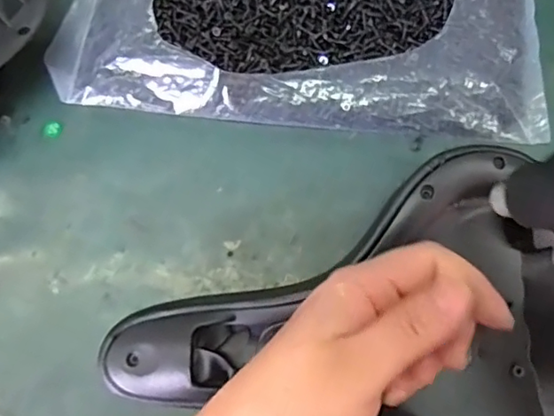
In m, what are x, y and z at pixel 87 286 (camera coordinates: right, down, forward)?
(-0.111, 0.045, 0.362)

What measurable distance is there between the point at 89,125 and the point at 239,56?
4.15 inches

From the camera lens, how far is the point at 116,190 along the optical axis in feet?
1.218

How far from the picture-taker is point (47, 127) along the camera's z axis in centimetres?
37.5

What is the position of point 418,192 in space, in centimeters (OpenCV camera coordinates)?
(7.3, -0.9, 28.8)

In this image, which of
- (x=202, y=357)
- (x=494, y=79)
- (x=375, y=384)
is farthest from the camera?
(x=494, y=79)

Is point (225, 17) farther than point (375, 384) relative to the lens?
Yes

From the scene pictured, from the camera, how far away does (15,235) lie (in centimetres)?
37.0

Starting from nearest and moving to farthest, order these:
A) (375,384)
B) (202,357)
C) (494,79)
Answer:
(375,384), (202,357), (494,79)

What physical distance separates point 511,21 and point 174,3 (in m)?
0.218

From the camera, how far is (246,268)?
1.153ft

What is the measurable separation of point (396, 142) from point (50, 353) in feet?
0.787

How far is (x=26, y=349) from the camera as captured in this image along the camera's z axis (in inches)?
14.09

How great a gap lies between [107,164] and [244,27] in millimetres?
123

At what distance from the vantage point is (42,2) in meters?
0.350

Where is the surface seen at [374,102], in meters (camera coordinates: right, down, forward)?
(0.062, -0.066, 0.349)

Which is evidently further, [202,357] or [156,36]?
[156,36]

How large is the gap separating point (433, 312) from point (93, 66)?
26.1 cm

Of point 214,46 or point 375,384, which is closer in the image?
point 375,384

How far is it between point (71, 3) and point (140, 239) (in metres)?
0.165

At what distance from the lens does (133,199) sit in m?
0.370

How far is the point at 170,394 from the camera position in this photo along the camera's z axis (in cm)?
30.4

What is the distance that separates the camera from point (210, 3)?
36.2cm
